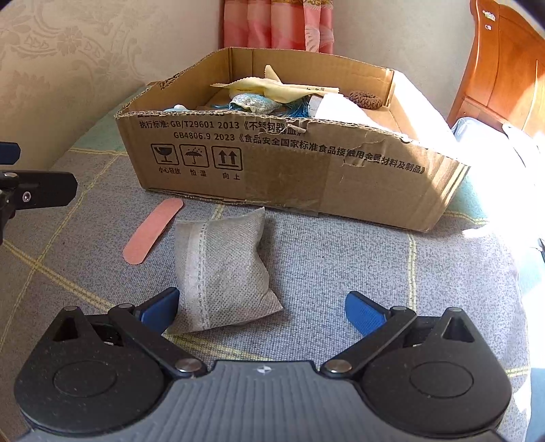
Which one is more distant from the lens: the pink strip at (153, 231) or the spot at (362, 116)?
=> The spot at (362, 116)
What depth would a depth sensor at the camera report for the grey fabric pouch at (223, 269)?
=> 14.2 cm
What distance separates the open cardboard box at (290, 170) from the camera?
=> 15.9 cm
